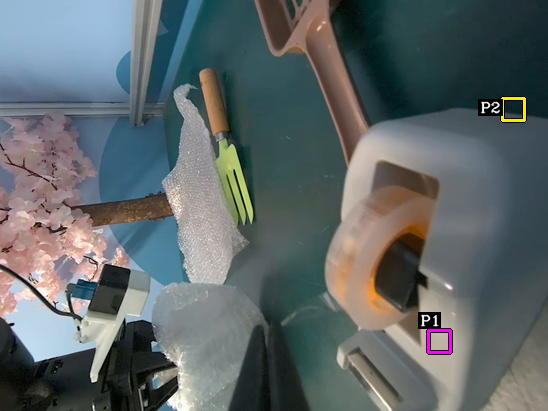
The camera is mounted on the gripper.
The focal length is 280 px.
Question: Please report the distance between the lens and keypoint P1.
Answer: about 9.5 cm

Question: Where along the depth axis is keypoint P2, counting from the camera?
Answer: about 10.3 cm

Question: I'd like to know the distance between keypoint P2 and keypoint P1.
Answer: about 8.1 cm

